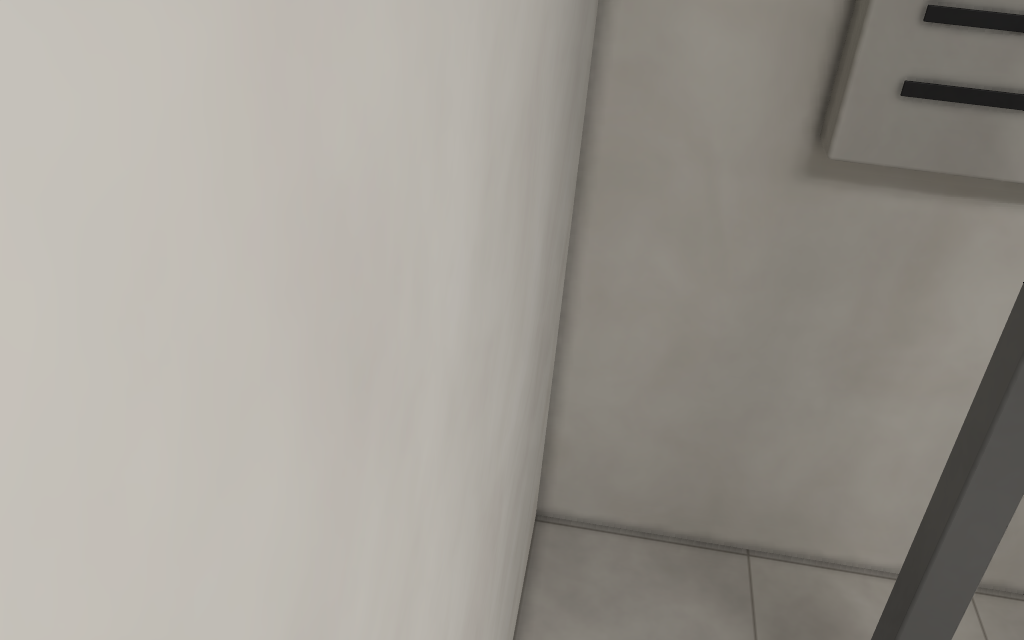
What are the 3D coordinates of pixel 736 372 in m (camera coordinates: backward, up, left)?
(-2.292, -0.130, -0.558)

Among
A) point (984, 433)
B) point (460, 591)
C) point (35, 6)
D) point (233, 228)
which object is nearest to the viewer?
point (35, 6)

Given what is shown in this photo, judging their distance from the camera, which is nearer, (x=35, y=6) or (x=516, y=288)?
(x=35, y=6)

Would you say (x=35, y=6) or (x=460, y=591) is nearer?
(x=35, y=6)

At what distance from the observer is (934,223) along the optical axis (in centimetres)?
201.7

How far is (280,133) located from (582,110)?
1.71m

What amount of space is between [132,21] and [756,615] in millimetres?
2480

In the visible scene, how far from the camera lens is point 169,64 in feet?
0.56

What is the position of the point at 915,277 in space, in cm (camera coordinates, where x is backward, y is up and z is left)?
(-209.0, 9.6, -91.4)

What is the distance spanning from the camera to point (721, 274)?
215.9 cm

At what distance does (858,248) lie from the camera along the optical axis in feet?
6.80

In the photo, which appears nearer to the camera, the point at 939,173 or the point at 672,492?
the point at 939,173

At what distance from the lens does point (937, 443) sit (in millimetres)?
2311

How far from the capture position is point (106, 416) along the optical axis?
0.17 m

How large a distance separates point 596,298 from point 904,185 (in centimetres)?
72.9

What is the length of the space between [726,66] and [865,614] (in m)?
1.48

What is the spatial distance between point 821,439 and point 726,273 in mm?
544

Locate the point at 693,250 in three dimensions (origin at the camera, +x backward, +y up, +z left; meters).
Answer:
(-2.138, 0.161, -0.420)

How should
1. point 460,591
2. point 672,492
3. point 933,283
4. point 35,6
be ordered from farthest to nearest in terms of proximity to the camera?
1. point 672,492
2. point 933,283
3. point 460,591
4. point 35,6

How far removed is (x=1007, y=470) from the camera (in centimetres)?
154.7

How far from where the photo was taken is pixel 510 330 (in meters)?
0.96

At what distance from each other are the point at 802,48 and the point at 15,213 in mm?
1932

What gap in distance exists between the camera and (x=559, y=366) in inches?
93.02
